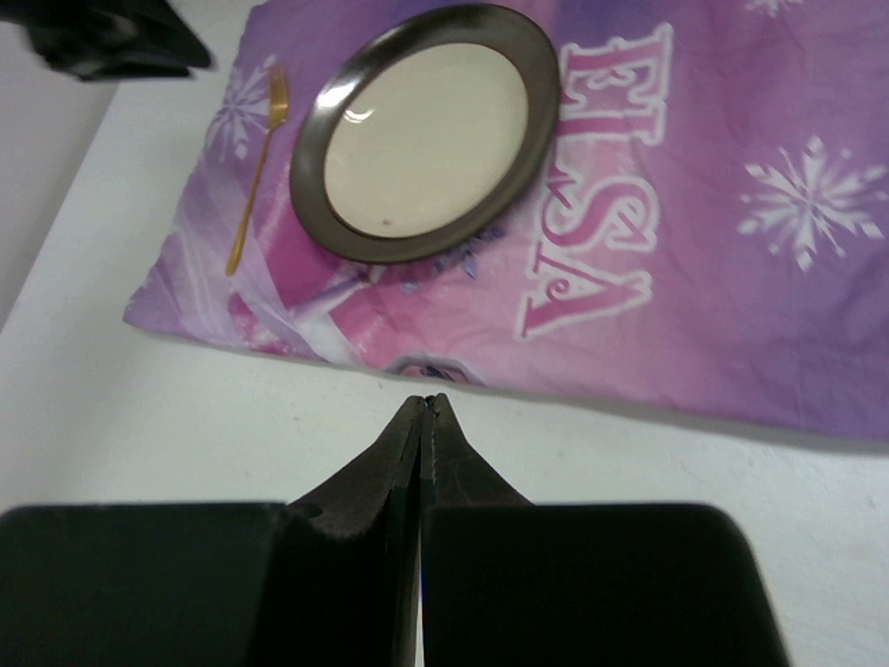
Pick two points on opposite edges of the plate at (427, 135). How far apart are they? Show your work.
Actual size ≈ 21.8 cm
Edge pixels: (314, 240), (539, 29)
Apparent size = √((539 - 314)² + (240 - 29)²) = 308 px
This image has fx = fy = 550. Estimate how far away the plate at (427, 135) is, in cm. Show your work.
Distance = focal length × actual size / apparent size = 550 × 21.8 / 308 = 38.9 cm
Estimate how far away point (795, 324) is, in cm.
27.6
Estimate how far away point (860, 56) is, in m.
0.309
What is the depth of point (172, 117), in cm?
60.5
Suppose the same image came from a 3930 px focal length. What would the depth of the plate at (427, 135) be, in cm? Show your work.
Distance = focal length × actual size / apparent size = 3930 × 21.8 / 308 = 278.2 cm
